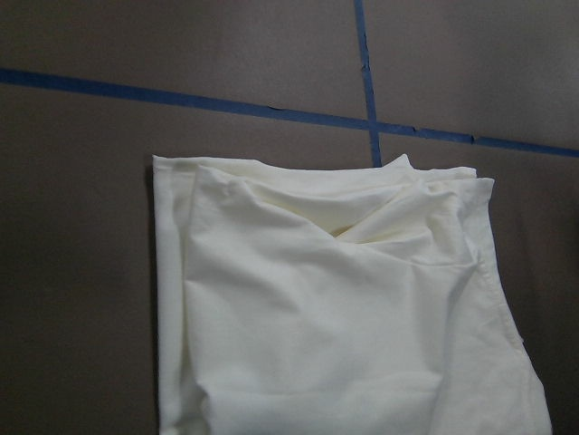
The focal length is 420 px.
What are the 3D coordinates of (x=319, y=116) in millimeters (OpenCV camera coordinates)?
(27, -94, 382)

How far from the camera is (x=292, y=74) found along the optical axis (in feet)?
1.24

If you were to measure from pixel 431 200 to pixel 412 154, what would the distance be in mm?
94

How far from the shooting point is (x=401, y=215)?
361 millimetres

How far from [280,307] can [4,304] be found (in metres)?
0.17

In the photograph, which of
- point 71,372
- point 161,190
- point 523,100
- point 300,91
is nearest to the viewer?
point 71,372

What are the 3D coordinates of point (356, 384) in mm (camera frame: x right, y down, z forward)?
(49, 119, 305)

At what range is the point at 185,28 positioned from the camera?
1.128 ft

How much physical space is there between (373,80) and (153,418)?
0.36m

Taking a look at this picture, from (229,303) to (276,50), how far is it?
0.23 metres

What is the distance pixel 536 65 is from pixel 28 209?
1.720 ft

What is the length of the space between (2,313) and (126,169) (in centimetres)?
11.8

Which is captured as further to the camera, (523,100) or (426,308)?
(523,100)

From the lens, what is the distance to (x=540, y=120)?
1.508 ft

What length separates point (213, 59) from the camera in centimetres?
34.8

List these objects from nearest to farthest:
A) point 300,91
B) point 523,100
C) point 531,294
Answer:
point 300,91, point 531,294, point 523,100

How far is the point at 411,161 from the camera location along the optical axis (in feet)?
1.45

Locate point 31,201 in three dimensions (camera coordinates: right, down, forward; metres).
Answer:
(-0.169, -0.012, 0.274)

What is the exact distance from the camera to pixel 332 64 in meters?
0.40

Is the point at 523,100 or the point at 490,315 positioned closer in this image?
the point at 490,315

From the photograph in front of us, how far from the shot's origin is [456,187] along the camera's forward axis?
0.40 metres

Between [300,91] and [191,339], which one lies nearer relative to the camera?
[191,339]

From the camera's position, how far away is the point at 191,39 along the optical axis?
344 mm
